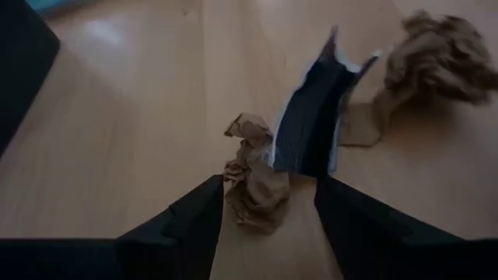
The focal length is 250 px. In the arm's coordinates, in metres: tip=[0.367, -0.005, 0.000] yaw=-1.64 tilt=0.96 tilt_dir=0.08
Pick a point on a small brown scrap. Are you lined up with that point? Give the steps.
Small brown scrap: pixel (253, 175)
Spot straight below the gripper: (273, 186)
Offset right in the picture ≈ -0.007 m
Offset up in the picture ≈ 0.002 m
Picture right, in the arm's axes = (cos(yaw), sin(yaw)) = (cos(-1.64), sin(-1.64)) = (-0.069, -0.998)
Picture up, in the arm's axes = (-sin(yaw), cos(yaw)) = (0.998, -0.069)
Move = offset right × picture right + offset up × picture up = -0.007 × (-0.069, -0.998) + 0.002 × (0.998, -0.069) = (0.002, 0.007) m
Goal = tip + move = (0.367, -0.005) + (0.002, 0.007) = (0.369, 0.002) m
Distance to move = √(0.002² + 0.007²) = 0.007 m
Lined up (within 0.02 m)? 0.007 < 0.02, so yes
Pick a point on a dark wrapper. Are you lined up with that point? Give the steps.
Dark wrapper: pixel (312, 127)
Spot straight below the gripper: (273, 186)
Offset right in the picture ≈ 0.019 m
Offset up in the picture ≈ 0.018 m
Picture right, in the arm's axes = (cos(yaw), sin(yaw)) = (cos(-1.64), sin(-1.64)) = (-0.069, -0.998)
Picture up, in the arm's axes = (-sin(yaw), cos(yaw)) = (0.998, -0.069)
Move = offset right × picture right + offset up × picture up = 0.019 × (-0.069, -0.998) + 0.018 × (0.998, -0.069) = (0.017, -0.020) m
Goal = tip + move = (0.367, -0.005) + (0.017, -0.020) = (0.384, -0.025) m
Distance to move = √(0.017² + (-0.020)²) = 0.026 m
Lined up (within 0.02 m)? 0.026 ≥ 0.02, so no
